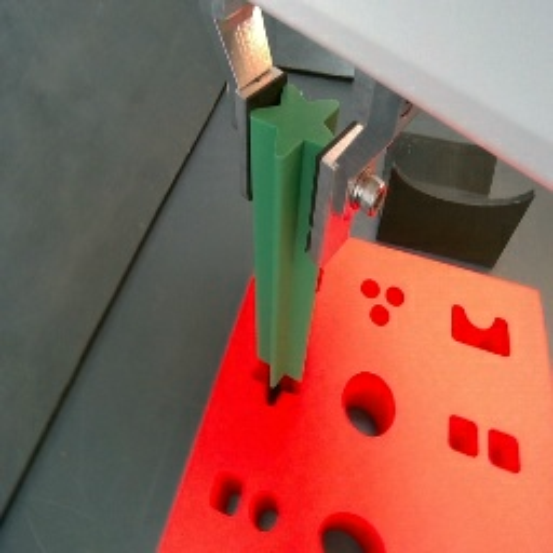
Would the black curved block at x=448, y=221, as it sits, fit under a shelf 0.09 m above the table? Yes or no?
Yes
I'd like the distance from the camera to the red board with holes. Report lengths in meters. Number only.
0.230
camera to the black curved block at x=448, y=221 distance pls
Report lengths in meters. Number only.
0.329
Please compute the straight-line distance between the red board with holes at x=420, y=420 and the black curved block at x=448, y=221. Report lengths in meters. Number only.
0.167
